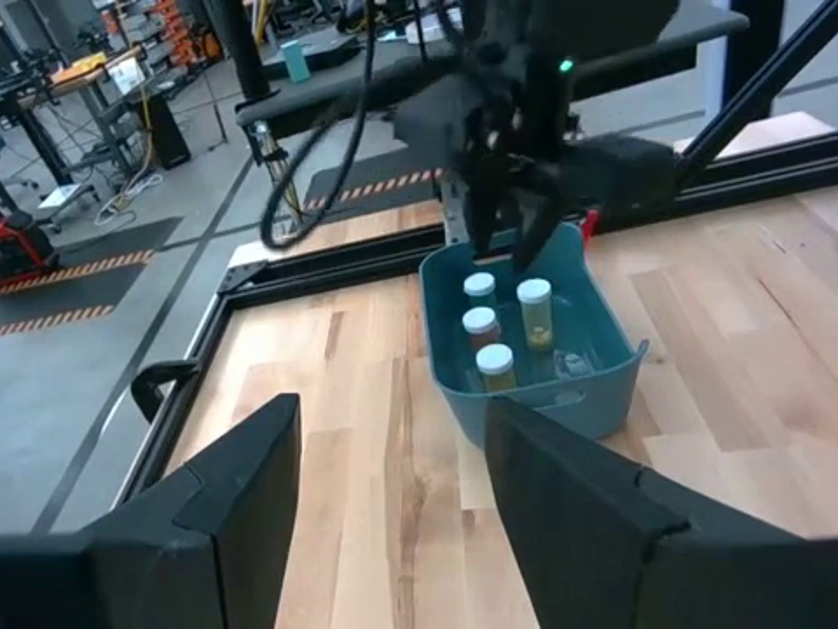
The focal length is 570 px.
**Question:** Work out how far the bottle at (535, 289) is from the camera's viewpoint.
a: 48.2 centimeters
b: 109.6 centimeters
c: 72.7 centimeters
d: 32.0 centimeters
**Answer:** a

**Question:** Where's the bottle at (535, 289) relative to the claw, left or right?
a: left
b: right
**Answer:** b

**Question:** How far must you still advance to be level with the cap at (496, 355)?
a: 29.7 centimeters
b: 43.2 centimeters
**Answer:** a

**Question:** How far is the cap at (496, 355) laterally from where the fingertips are?
a: 10.4 centimeters to the left
b: 10.4 centimeters to the right
**Answer:** b

